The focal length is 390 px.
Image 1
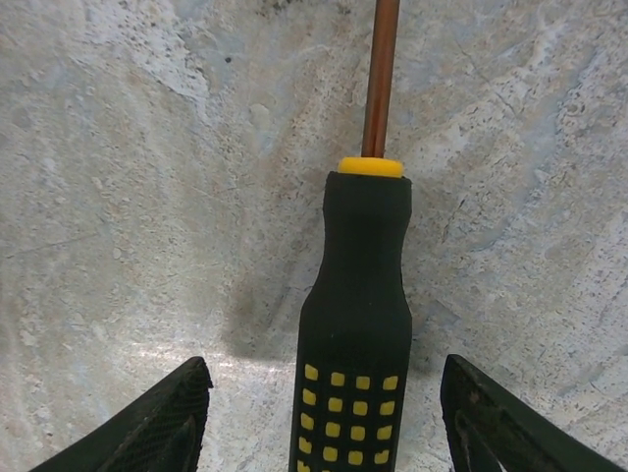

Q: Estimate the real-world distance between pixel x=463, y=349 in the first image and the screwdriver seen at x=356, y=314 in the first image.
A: ~1.5 inches
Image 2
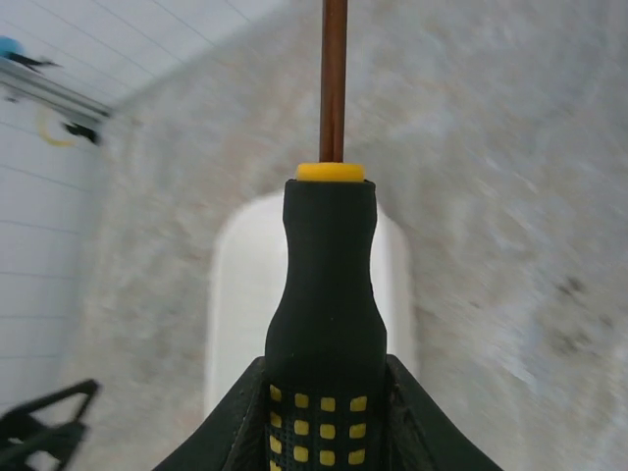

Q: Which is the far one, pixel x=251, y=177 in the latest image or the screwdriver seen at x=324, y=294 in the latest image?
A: Pixel x=251, y=177 in the latest image
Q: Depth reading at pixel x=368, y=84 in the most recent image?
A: ~13.9 inches
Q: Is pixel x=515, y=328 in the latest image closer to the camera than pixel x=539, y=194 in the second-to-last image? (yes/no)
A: No
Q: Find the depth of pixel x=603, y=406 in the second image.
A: ~8.3 inches
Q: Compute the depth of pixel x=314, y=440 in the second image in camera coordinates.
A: ~2.8 inches
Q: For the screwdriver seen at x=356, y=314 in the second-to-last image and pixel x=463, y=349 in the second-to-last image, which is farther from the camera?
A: Pixel x=463, y=349 in the second-to-last image
